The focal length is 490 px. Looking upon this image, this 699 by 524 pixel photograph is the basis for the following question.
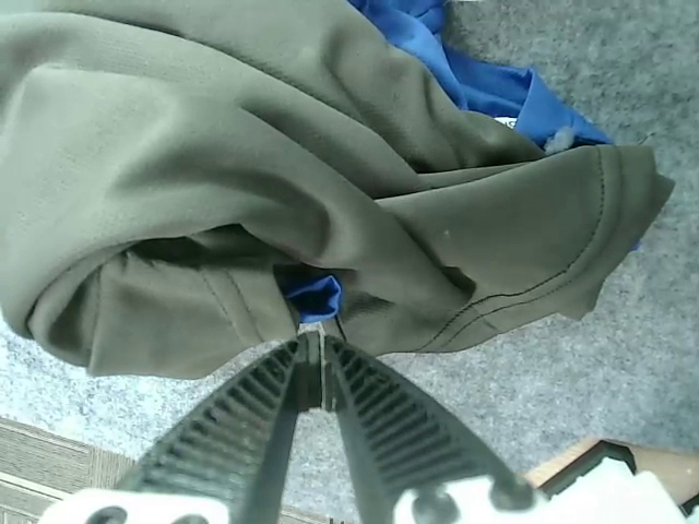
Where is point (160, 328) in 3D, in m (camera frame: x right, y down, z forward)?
(-0.054, 0.019, 0.143)

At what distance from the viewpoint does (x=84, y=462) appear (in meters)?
1.196

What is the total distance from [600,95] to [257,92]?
0.469 ft

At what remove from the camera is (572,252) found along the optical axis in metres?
0.170

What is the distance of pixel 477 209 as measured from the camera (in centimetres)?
15.6

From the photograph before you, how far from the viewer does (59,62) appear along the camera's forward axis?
145 millimetres

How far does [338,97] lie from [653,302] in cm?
16.6

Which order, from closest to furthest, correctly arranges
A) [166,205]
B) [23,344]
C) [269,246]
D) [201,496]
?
[201,496] → [166,205] → [269,246] → [23,344]

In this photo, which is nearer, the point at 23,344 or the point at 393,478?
the point at 393,478

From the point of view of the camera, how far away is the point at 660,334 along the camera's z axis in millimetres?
219

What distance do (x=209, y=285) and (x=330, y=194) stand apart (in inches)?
1.67

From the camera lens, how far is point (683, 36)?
0.623ft

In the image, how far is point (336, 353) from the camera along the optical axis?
127 mm

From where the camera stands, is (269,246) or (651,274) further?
(651,274)

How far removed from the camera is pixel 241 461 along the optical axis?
8.6 cm

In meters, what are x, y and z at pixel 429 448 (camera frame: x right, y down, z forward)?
(0.015, 0.034, 0.090)

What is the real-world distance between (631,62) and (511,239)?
0.316 feet

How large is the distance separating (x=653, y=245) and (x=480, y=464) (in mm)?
170

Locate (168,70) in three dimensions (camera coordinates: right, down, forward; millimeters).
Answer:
(-50, -54, 139)

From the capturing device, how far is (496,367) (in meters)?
0.235

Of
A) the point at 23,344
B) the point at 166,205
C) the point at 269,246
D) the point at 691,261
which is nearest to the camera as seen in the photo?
the point at 166,205

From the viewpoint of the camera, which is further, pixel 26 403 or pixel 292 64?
pixel 26 403

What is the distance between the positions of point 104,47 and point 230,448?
0.396 ft
